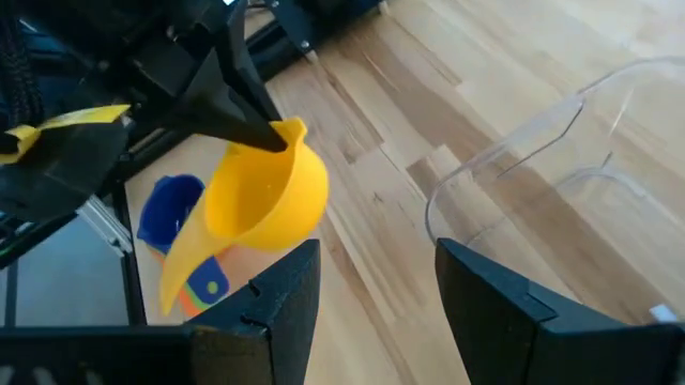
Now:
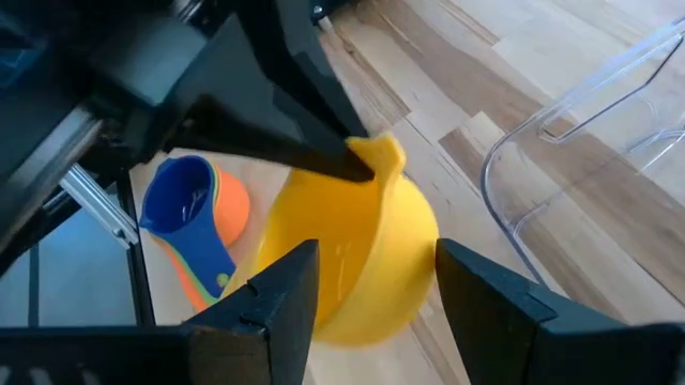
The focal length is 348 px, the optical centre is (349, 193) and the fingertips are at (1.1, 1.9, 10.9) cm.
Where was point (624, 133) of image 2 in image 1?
[558, 168]
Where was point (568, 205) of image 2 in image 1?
[510, 229]
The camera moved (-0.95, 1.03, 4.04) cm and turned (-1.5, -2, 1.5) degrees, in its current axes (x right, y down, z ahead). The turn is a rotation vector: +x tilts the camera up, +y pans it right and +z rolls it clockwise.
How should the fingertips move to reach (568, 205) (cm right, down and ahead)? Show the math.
Match in image 1: (510, 229)
Lens distortion: small
Without the rotation = (510, 229) rotated by (1.5, 2, -1.5) degrees = (525, 216)
Disparity in x = 525 - 568 = -43 px
Pixels from centre = 525 - 349 = 176 px
Depth = (focal length * move right - pixels from centre * move ahead) / disparity = (348 * (-0.95) - 176 * 4.04) / (-43) = (-330.6 - 711.04) / (-43) = -1041.64 / (-43) = 24.2 cm
Right of the camera ≈ 15.4 cm
Down from the camera ≈ 0.9 cm
From the fingertips = (right, down, depth) - fingertips = (15.4, 0.9, 24.2) - (1.1, 1.9, 10.9) = (14.3, -1.0, 13.3) cm
If I closed now, would that point be between the fingertips? no
